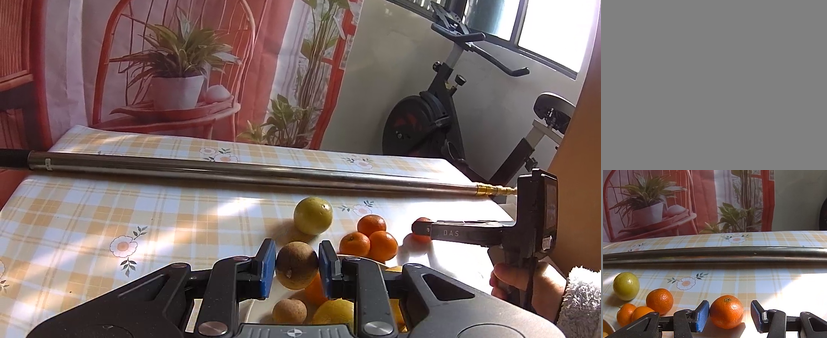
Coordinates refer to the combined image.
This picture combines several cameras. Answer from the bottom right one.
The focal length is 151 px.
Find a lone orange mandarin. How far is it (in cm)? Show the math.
Position in the image: (727, 312)
Endpoints: (724, 329), (728, 294)
Size in the image = sqrt((728 - 724)**2 + (329 - 294)**2) = 35 px
Physical size ~ 3.8 cm
Distance from the camera = focal length * physical size / size in the image = 151 * 3.8 / 35 = 16.4 cm
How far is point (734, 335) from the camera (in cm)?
15.6
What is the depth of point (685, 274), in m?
0.251
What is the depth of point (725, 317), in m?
0.150
